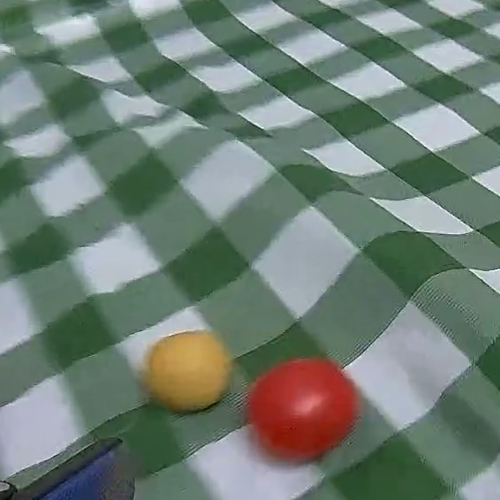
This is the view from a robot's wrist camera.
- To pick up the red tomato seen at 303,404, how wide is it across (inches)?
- 1.2 in.
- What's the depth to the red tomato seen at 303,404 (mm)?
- 184 mm.
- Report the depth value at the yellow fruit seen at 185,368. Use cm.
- 19.5 cm.
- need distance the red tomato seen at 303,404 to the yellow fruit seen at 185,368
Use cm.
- 3.9 cm.
